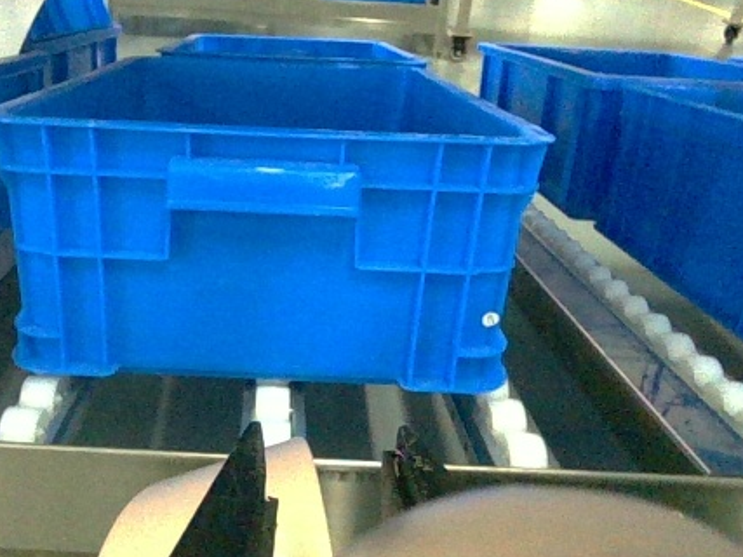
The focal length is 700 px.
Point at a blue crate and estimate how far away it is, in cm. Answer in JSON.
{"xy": [228, 216], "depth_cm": 39.4}
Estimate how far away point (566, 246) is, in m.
0.72
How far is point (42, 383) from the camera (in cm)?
43.4
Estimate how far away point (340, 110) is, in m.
0.79
